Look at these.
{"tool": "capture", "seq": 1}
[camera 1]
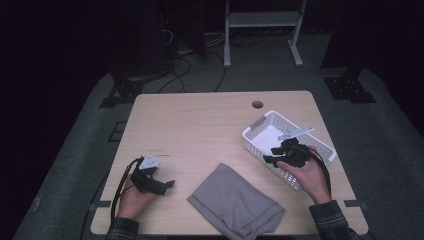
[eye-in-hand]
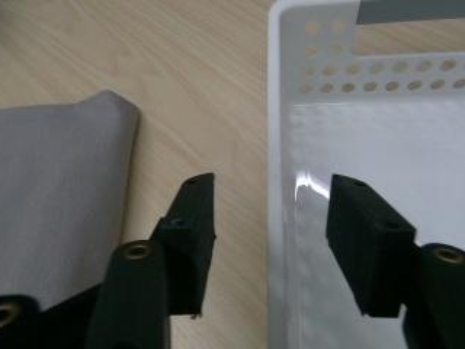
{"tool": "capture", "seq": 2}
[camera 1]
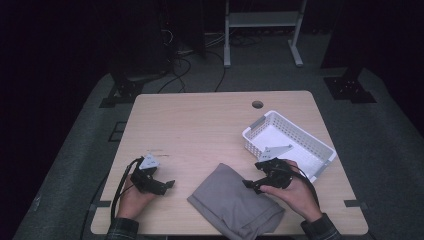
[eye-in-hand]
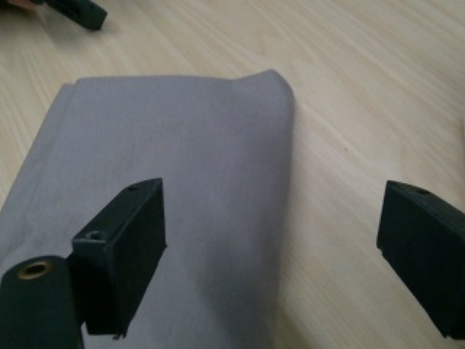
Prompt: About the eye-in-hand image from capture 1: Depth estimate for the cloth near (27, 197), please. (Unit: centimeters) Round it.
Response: Close to 18 cm.

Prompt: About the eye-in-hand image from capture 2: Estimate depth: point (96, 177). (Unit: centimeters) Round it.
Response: Roughly 19 cm.

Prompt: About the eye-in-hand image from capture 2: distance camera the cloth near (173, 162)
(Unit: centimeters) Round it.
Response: Roughly 17 cm from the viewpoint.

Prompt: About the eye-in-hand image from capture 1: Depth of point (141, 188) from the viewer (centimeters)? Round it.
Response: 21 cm, roughly.

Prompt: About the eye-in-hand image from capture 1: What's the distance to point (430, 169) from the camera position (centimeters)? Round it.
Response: I'd say 19 cm.

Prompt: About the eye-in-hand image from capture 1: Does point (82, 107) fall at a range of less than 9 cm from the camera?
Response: no

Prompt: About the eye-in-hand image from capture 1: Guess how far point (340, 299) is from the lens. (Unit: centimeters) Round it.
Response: Maybe 16 cm.

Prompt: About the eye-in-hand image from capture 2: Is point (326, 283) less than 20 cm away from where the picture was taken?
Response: yes

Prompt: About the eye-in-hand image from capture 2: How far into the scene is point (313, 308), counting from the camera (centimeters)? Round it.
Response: Maybe 16 cm.

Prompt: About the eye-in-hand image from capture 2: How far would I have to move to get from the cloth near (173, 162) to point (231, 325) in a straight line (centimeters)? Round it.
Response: Roughly 9 cm in a straight line.

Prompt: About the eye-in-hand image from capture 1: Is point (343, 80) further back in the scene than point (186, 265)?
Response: yes

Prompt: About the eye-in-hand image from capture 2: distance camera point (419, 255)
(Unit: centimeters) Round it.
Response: It's roughly 8 cm from the lens.

